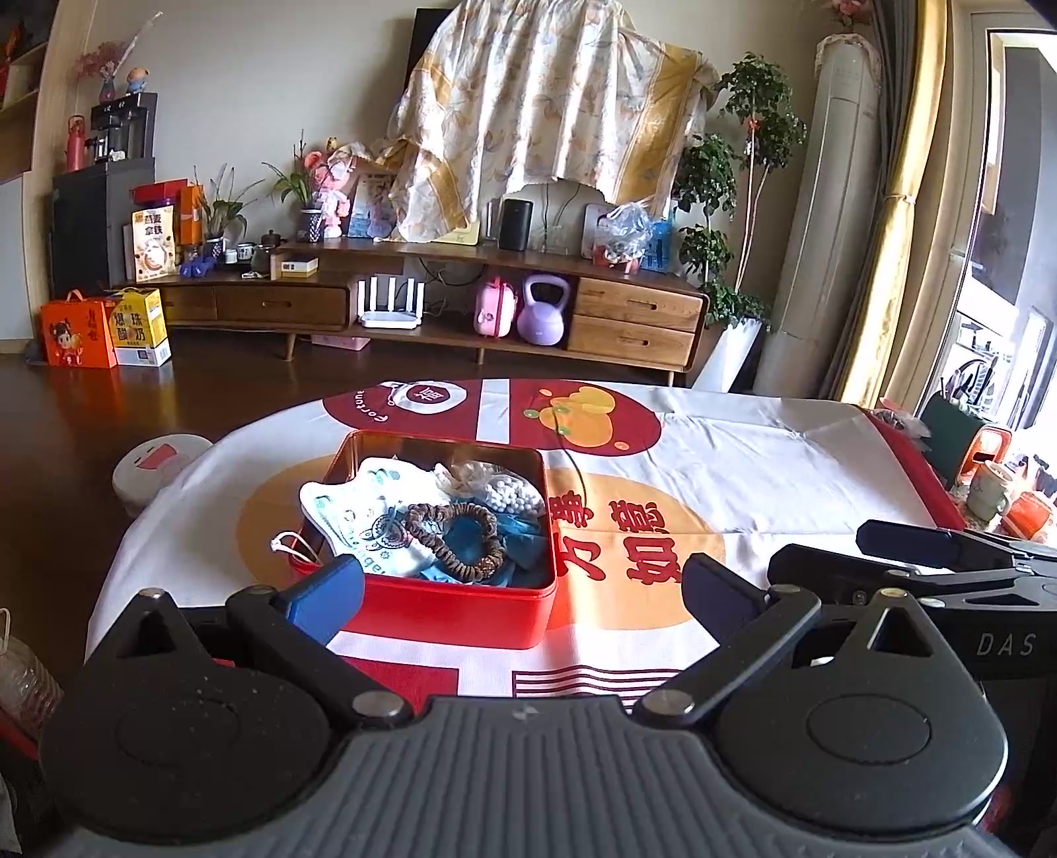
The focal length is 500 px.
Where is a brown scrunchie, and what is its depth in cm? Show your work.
Position in the image: (486, 567)
Opposite edges: (432, 505), (498, 569)
Span in pixels = sqrt((498 - 432)^2 + (569 - 505)^2) = 92 px
True span: about 6.7 cm
Depth = focal length * true span / span in pixels = 500 * 6.7 / 92 = 36.4 cm
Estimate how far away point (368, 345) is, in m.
2.04
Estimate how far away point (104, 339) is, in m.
1.52
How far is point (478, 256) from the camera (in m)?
1.74
